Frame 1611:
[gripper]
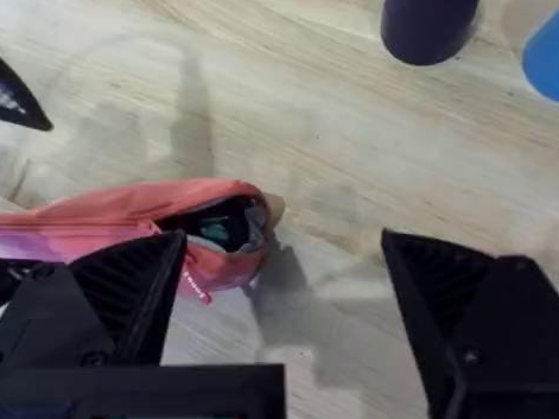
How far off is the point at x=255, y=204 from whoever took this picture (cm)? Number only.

34

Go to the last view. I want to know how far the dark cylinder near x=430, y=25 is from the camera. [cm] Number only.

33

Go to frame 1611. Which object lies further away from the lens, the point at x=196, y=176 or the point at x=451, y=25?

point at x=196, y=176

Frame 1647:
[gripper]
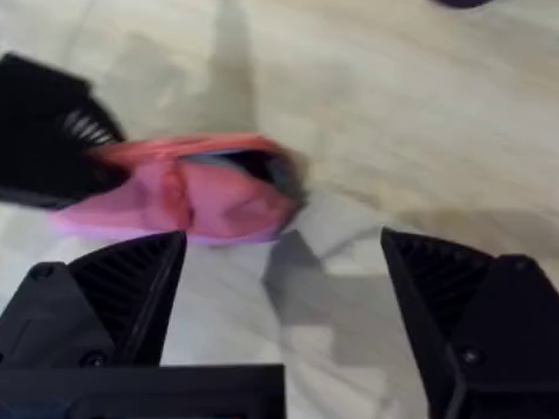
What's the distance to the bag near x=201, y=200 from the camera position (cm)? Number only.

31

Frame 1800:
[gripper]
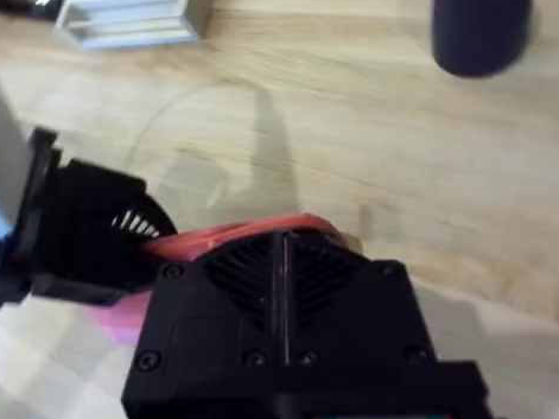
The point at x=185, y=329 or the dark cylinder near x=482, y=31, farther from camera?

dark cylinder near x=482, y=31

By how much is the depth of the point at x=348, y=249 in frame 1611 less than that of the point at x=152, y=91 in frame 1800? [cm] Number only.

12

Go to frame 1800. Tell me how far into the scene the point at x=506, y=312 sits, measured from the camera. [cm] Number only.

30

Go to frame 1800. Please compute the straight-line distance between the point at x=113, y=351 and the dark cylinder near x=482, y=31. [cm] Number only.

41

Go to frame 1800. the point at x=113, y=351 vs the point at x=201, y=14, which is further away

point at x=201, y=14

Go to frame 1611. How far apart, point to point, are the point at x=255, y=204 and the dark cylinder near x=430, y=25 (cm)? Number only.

19

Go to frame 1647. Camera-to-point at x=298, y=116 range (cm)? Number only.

37

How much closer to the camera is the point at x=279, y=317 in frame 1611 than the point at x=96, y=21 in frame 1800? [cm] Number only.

17

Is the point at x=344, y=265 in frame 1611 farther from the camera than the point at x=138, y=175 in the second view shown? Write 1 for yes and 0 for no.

1

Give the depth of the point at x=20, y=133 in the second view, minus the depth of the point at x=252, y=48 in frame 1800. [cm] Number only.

-21

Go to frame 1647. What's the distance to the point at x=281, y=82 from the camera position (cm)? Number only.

37

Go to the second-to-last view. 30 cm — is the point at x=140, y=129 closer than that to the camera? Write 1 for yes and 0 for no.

0

